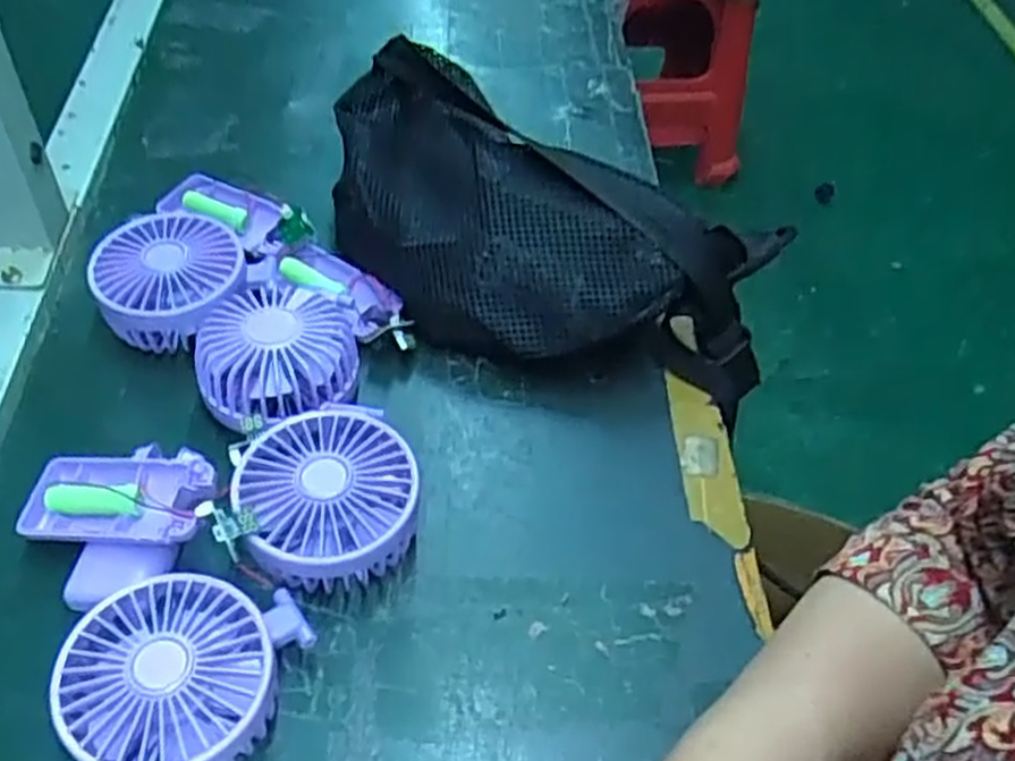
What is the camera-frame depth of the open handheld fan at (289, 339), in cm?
49.7
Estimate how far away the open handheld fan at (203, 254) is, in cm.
53.9
